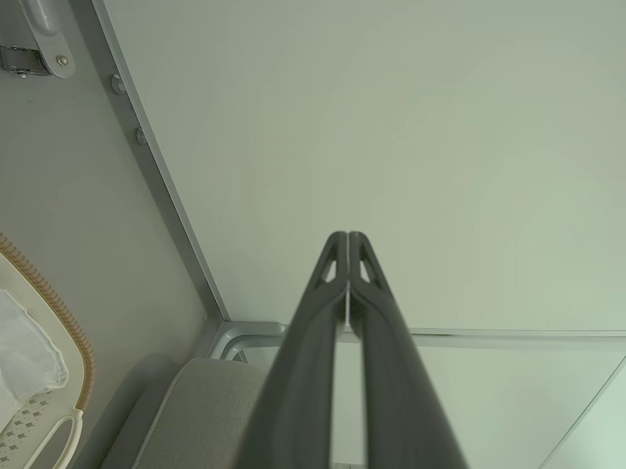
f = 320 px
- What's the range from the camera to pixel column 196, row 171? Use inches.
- 26.1 in
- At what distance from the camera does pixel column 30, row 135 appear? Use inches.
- 19.0 in
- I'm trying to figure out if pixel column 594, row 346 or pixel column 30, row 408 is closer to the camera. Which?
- pixel column 30, row 408
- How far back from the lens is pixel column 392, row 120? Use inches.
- 21.0 in
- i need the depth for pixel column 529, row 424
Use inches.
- 38.2 in
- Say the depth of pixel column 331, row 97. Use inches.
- 20.9 in
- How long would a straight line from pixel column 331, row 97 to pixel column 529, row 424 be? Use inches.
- 46.2 in
